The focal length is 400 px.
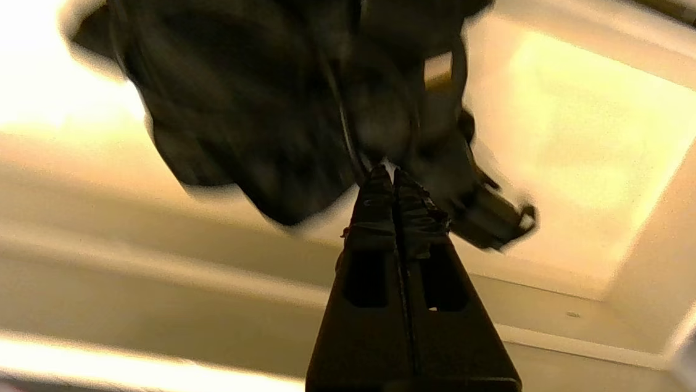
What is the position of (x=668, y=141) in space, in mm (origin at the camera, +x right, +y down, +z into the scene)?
(229, -39, 277)

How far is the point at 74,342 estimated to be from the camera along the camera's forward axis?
17.2 cm

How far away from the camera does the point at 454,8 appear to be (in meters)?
0.188

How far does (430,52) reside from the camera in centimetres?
19.6

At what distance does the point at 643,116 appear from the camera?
26.9 centimetres

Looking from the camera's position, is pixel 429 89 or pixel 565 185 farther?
pixel 565 185

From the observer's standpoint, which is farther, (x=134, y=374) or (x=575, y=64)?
(x=575, y=64)

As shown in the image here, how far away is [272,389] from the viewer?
18.2cm

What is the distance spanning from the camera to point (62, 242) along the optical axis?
218 mm

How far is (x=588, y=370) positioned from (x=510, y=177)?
139 mm

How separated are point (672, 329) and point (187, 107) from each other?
0.343 metres

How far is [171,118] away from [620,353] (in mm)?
328

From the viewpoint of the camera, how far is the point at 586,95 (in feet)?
0.843

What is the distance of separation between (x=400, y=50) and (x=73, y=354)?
0.200 meters

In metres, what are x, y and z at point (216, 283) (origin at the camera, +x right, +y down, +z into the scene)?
(-0.075, 0.050, 0.227)

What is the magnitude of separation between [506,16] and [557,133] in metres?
0.085

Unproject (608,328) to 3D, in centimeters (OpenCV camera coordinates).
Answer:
(19.5, 9.9, 28.9)

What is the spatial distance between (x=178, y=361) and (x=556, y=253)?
0.267m

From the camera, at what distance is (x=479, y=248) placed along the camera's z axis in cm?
27.9

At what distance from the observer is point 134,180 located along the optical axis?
0.831ft
